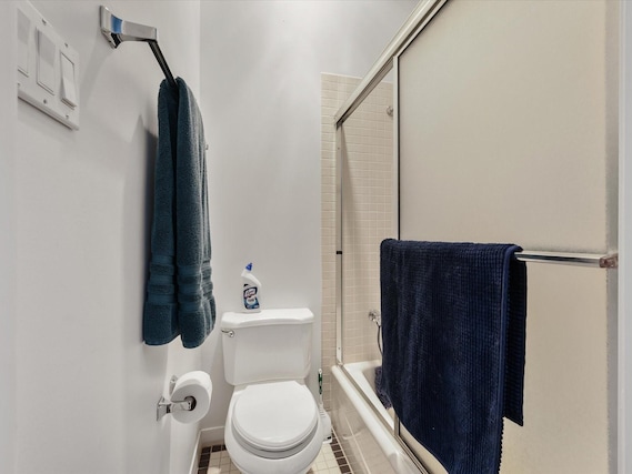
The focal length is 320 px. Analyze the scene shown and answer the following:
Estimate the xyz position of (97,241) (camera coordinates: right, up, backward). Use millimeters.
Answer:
(-388, -8, -591)

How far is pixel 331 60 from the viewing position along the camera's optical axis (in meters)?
1.82

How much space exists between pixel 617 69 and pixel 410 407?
0.80 metres

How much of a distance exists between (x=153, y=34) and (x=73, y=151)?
1.00 ft

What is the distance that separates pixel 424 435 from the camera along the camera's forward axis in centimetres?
75

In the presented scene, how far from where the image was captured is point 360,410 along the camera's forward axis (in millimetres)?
1341

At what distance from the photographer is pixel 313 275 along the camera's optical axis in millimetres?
1772

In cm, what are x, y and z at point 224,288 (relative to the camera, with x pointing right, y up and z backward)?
(-47, -26, -168)

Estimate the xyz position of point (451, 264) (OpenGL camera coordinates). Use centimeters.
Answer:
(30, -6, -69)

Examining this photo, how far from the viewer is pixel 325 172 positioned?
5.93ft

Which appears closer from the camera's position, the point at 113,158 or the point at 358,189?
the point at 113,158

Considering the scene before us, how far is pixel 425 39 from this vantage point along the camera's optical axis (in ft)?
3.20

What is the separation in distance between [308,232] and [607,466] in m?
1.42

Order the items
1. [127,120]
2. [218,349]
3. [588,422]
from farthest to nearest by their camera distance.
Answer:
1. [218,349]
2. [127,120]
3. [588,422]

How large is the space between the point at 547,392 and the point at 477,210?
0.43 m

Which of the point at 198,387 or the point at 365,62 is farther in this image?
the point at 365,62

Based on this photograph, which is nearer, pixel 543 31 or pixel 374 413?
pixel 543 31

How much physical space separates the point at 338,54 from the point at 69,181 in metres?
1.70

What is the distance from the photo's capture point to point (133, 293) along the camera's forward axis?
2.47 feet

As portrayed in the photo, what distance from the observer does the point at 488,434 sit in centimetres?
57

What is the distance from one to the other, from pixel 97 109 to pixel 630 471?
3.35ft

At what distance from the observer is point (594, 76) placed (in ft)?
1.81

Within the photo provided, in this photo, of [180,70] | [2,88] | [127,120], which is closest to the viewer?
[2,88]
